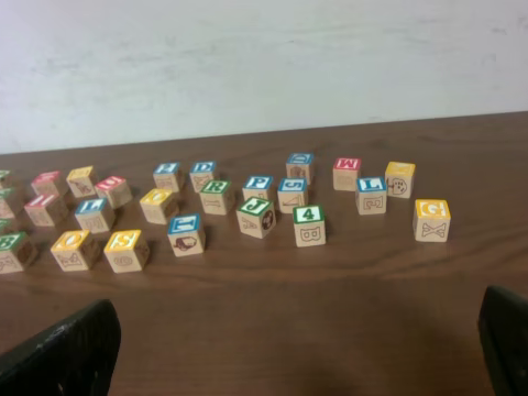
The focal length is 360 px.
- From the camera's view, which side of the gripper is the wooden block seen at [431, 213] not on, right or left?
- left
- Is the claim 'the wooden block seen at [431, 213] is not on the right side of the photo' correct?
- no
